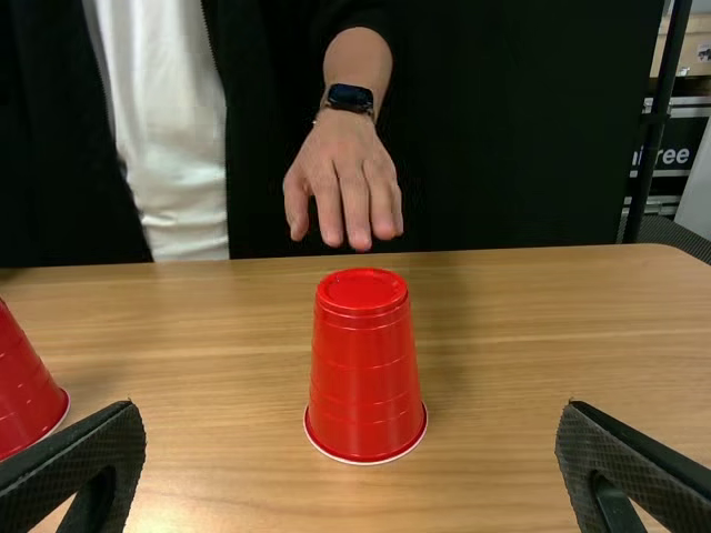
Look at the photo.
camera range to the spot at (119, 163) ... 62.4 cm
the spot at (487, 337) depth from viewpoint ... 43.8 cm
depth reading for the spot at (514, 150) ... 75.9 cm
the spot at (537, 53) range from camera ... 70.2 cm
viewer distance to the spot at (643, 496) ... 6.7 cm
the spot at (460, 442) distance to camera ... 31.6 cm
